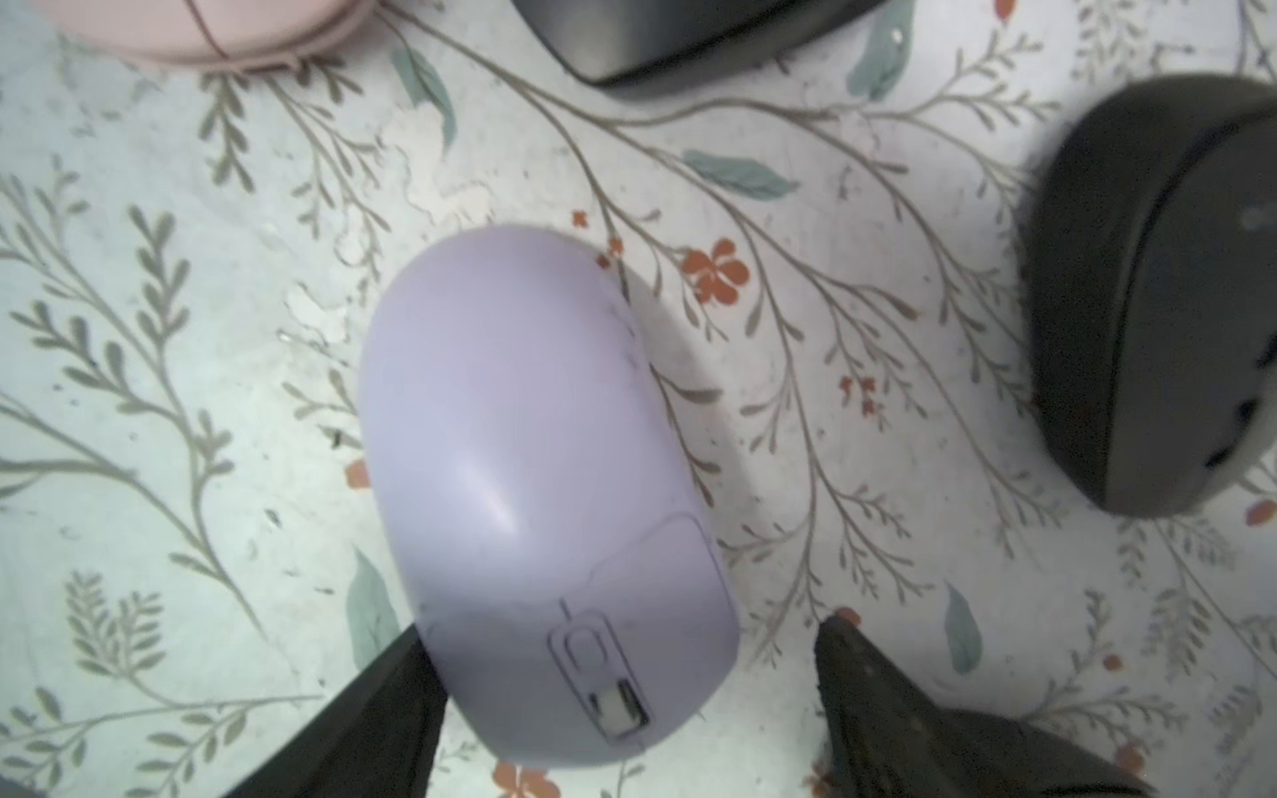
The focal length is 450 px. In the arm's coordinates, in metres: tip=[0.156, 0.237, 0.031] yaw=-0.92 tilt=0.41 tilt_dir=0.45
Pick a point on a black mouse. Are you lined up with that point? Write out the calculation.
Black mouse: pixel (1154, 225)
Going straight down, the gripper lands at: (636, 647)
Offset right in the picture ≈ 0.110 m
Offset up in the picture ≈ 0.083 m
Picture right, in the arm's axes = (cos(yaw), sin(yaw)) = (cos(-0.92), sin(-0.92)) = (0.606, -0.796)
Picture up, in the arm's axes = (-sin(yaw), cos(yaw)) = (0.796, 0.606)
Move = offset right × picture right + offset up × picture up = 0.110 × (0.606, -0.796) + 0.083 × (0.796, 0.606) = (0.133, -0.037) m
New position = tip + move = (0.156, 0.237) + (0.133, -0.037) = (0.289, 0.200) m
Distance to move = √(0.133² + (-0.037)²) = 0.138 m
Lined up (within 0.02 m)? 0.138 ≥ 0.02, so no
